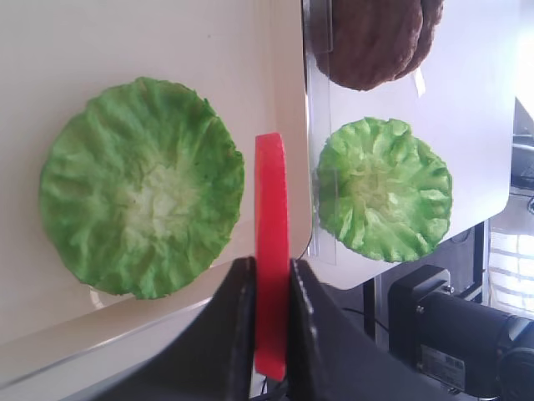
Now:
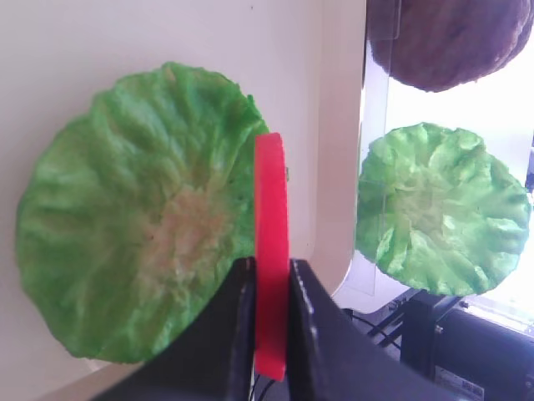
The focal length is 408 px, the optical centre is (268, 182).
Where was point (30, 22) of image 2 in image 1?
[46, 56]
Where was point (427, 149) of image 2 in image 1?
[370, 139]
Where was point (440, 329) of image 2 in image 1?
[421, 309]
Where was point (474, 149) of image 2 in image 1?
[403, 135]
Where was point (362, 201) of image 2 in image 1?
[321, 186]
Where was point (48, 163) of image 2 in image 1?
[59, 146]
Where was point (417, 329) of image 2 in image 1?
[401, 310]
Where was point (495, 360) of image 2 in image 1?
[471, 333]
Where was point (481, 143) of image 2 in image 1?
[408, 129]
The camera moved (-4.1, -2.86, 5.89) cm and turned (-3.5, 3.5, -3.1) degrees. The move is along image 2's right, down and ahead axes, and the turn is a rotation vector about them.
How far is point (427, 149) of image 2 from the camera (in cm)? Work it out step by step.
Same point in image 1: (370, 139)
Lens distortion: small
With the camera's turn undone = (370, 139) rotated by (3.5, -3.5, 3.1) degrees = (347, 119)
Disparity in x = 347 - 427 = -80 px
Pixels from centre = 347 - 268 = 79 px
Depth = (focal length × move right - pixels from centre × move ahead) / disparity = (408 × (-4.1) - 79 × 5.89) / (-80) = (-1672.8 - 465.31) / (-80) = -2138.11 / (-80) = 26.7 cm
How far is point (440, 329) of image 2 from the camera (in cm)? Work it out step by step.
Same point in image 1: (421, 309)
Lens distortion: small
With the camera's turn undone = (421, 309) rotated by (3.5, -3.5, 3.1) degrees = (385, 287)
Disparity in x = 385 - 440 = -55 px
Pixels from centre = 385 - 268 = 117 px
Depth = (focal length × move right - pixels from centre × move ahead) / disparity = (408 × (-4.1) - 117 × 5.89) / (-55) = (-1672.8 - 689.13) / (-55) = -2361.93 / (-55) = 42.9 cm
